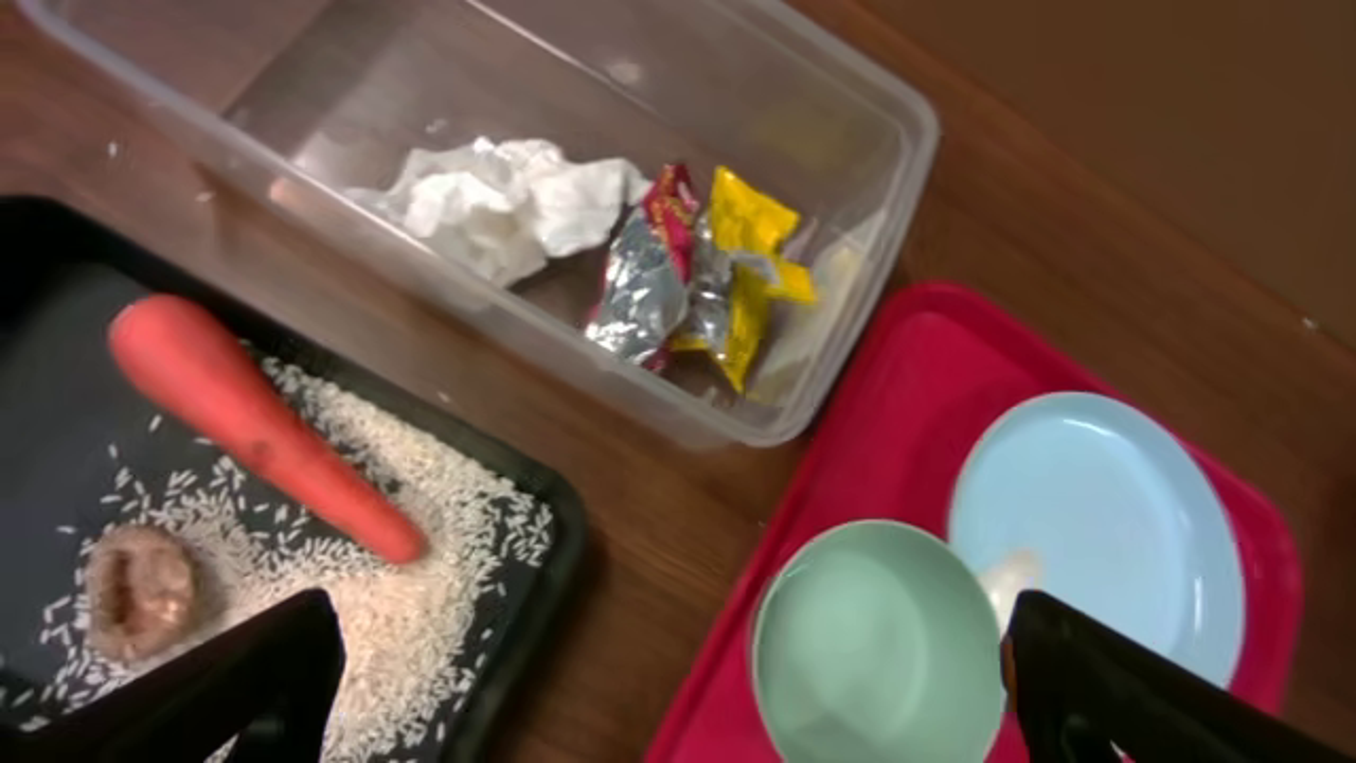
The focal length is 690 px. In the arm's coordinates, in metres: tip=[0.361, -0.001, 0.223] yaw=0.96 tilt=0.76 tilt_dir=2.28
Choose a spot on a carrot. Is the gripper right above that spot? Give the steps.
Carrot: pixel (181, 359)
Where the gripper would land: (554, 592)
Gap right in the image ≈ -0.153 m
Gap up in the image ≈ 0.087 m
Image right, in the arm's axes = (cos(yaw), sin(yaw)) = (cos(0.96), sin(0.96)) = (0.574, 0.819)
Image up, in the arm's axes = (-sin(yaw), cos(yaw)) = (-0.819, 0.574)
Move = gap right * image right + gap up * image up = -0.153 * (0.574, 0.819) + 0.087 * (-0.819, 0.574) = (-0.159, -0.075) m
Target = tip + move = (0.361, -0.001) + (-0.159, -0.075) = (0.202, -0.076) m
Distance to move = sqrt((-0.159)^2 + (-0.075)^2) = 0.176 m
Lined up (within 0.02 m)? 0.176 >= 0.02, so no
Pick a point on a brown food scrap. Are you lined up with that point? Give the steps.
Brown food scrap: pixel (138, 575)
Where the gripper would land: (554, 592)
Gap right in the image ≈ -0.157 m
Gap up in the image ≈ 0.005 m
Image right, in the arm's axes = (cos(yaw), sin(yaw)) = (cos(0.96), sin(0.96)) = (0.574, 0.819)
Image up, in the arm's axes = (-sin(yaw), cos(yaw)) = (-0.819, 0.574)
Move = gap right * image right + gap up * image up = -0.157 * (0.574, 0.819) + 0.005 * (-0.819, 0.574) = (-0.094, -0.126) m
Target = tip + move = (0.361, -0.001) + (-0.094, -0.126) = (0.267, -0.127) m
Distance to move = sqrt((-0.094)^2 + (-0.126)^2) = 0.157 m
Lined up (within 0.02 m)? 0.157 >= 0.02, so no
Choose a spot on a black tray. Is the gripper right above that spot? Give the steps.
Black tray: pixel (77, 272)
Where the gripper would land: (554, 592)
Gap right in the image ≈ -0.216 m
Gap up in the image ≈ 0.132 m
Image right, in the arm's axes = (cos(yaw), sin(yaw)) = (cos(0.96), sin(0.96)) = (0.574, 0.819)
Image up, in the arm's axes = (-sin(yaw), cos(yaw)) = (-0.819, 0.574)
Move = gap right * image right + gap up * image up = -0.216 * (0.574, 0.819) + 0.132 * (-0.819, 0.574) = (-0.232, -0.101) m
Target = tip + move = (0.361, -0.001) + (-0.232, -0.101) = (0.129, -0.102) m
Distance to move = sqrt((-0.232)^2 + (-0.101)^2) = 0.253 m
Lined up (within 0.02 m)? 0.253 >= 0.02, so no
